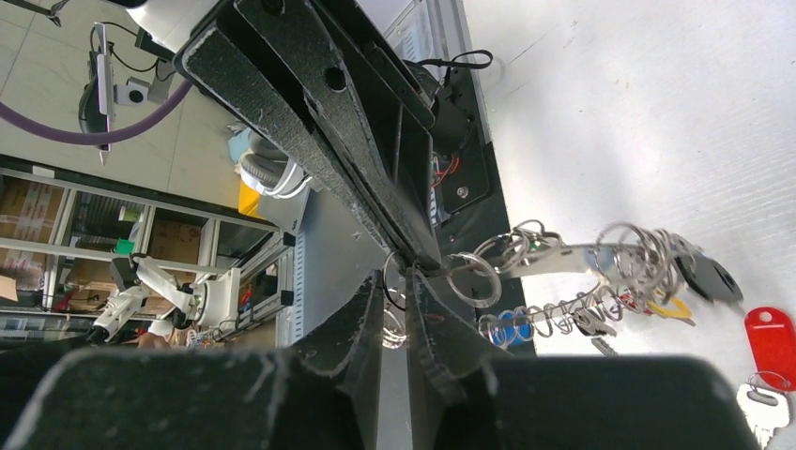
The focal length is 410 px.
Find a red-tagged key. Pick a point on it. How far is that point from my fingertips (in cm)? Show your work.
Where the fingertips would meet: pixel (395, 277), depth ≈ 14.9 cm
Red-tagged key: pixel (767, 322), depth ≈ 25.0 cm
Ahead = object depth − fingertip depth = 25.0 − 14.9 = 10.1 cm
Right of the fingertips ≈ 23.1 cm
Down from the fingertips ≈ 4.1 cm
Total distance = √(ahead² + right² + down²) = √(10.1² + 23.1² + 4.1²) = 25.5 cm
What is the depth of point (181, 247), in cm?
270.7
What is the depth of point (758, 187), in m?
0.268
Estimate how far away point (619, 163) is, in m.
0.345
